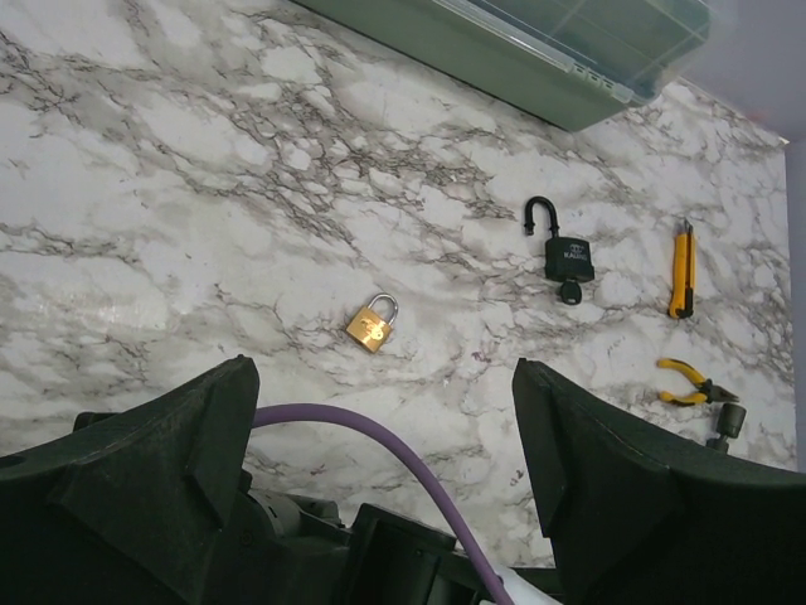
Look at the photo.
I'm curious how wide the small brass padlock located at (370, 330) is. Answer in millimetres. I'd put it at 37 mm.
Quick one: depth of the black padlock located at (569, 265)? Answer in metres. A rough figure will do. 0.57 m.
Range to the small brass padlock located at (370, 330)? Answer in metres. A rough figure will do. About 0.47 m from the camera.
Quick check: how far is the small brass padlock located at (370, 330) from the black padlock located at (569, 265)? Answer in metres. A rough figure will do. Estimated: 0.25 m.
